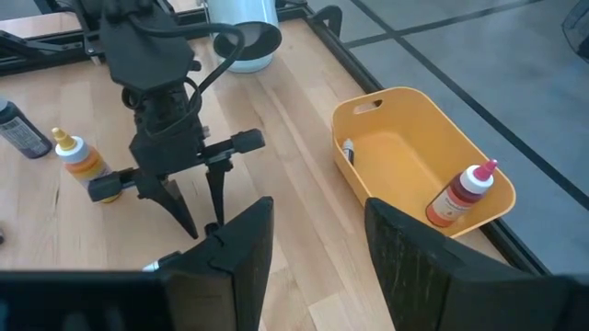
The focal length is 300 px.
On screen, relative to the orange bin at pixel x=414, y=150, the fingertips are lower.
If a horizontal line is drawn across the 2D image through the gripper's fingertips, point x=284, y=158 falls above it.
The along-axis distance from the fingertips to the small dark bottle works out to 269 millimetres.
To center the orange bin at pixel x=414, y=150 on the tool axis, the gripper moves 163 millimetres right and 78 millimetres down.
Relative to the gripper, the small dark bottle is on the left.
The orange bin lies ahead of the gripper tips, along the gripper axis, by 320 millimetres.
